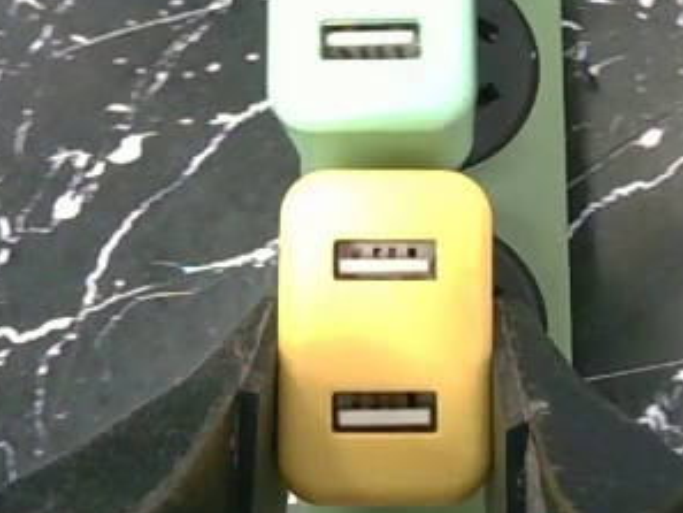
I want to know how far the spot at pixel (258, 330) is from the camera.
13.0cm
Figure out whether the spot at pixel (224, 134) or the spot at pixel (463, 422) is nearer the camera.
the spot at pixel (463, 422)
Estimate depth: the spot at pixel (638, 93).
21.1cm
Depth to the spot at pixel (129, 272), please.
25.5cm
Do you think the spot at pixel (405, 431) or the spot at pixel (17, 123) is closer to the camera?
the spot at pixel (405, 431)
